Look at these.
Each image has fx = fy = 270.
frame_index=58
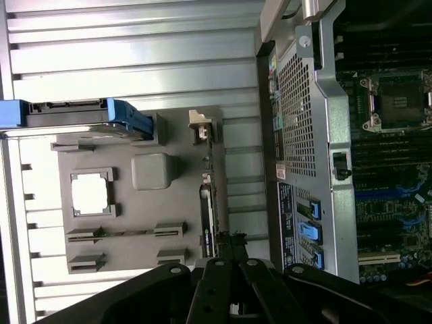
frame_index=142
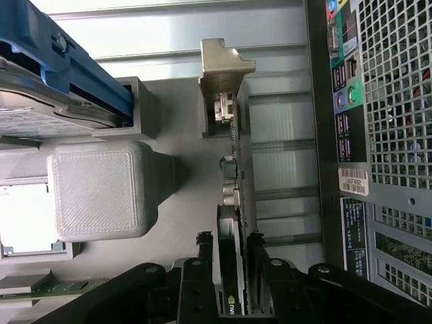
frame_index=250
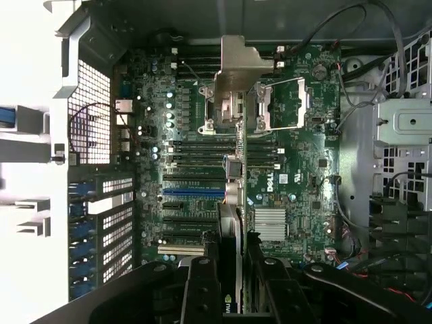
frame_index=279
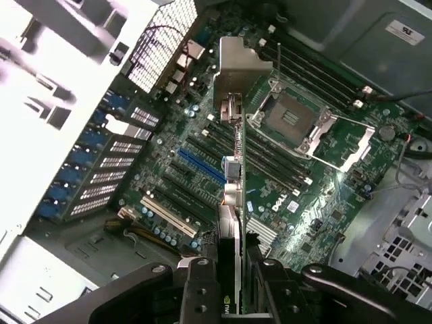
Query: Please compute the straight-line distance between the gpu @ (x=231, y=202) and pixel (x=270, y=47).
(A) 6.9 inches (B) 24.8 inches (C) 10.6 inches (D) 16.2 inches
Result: (C)
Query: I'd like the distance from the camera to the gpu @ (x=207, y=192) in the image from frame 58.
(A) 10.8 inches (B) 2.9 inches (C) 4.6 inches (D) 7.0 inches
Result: (A)
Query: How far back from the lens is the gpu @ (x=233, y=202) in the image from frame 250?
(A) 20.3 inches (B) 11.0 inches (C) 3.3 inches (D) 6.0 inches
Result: (D)
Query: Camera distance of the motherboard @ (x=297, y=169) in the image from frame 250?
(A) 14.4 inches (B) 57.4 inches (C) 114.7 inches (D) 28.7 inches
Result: (A)
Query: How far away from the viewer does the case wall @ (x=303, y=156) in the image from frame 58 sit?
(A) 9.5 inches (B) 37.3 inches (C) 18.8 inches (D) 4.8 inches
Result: (A)
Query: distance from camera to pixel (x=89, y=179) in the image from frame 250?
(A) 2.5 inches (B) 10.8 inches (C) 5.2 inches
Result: (B)
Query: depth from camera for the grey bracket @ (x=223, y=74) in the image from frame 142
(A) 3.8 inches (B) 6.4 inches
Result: (A)
